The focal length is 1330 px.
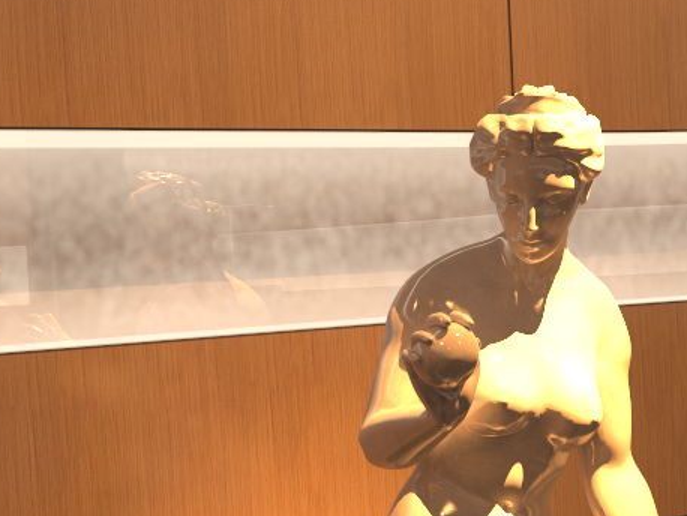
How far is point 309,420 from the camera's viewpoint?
2.69 meters

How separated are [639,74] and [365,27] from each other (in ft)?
2.48

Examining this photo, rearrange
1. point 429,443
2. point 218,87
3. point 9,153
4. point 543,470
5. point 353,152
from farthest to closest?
point 353,152 > point 218,87 > point 9,153 > point 543,470 > point 429,443

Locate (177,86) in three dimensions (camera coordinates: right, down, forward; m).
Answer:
(-0.32, -0.33, 2.56)

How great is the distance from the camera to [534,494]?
220 cm

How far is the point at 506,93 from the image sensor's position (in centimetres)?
300

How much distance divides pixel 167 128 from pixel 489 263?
713mm

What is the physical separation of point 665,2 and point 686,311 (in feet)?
2.39

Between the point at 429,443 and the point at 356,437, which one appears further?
the point at 356,437

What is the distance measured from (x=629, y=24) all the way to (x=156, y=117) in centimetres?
124

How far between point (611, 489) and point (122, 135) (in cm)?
109

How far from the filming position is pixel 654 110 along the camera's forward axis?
321cm

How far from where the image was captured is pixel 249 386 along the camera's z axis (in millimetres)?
2618

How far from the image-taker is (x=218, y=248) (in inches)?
102

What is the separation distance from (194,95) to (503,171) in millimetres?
734

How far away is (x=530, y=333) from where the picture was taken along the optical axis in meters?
2.17

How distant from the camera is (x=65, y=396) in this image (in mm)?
2404

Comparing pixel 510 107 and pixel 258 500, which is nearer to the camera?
pixel 510 107

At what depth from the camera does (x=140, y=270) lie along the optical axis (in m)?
2.50

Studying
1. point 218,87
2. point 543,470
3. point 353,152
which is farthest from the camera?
point 353,152

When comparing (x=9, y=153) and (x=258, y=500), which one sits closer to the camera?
(x=9, y=153)

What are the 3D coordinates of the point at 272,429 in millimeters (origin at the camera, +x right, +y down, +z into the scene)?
(-142, 343, 2642)

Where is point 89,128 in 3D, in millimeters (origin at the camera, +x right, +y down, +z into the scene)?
(-472, -241, 2458)
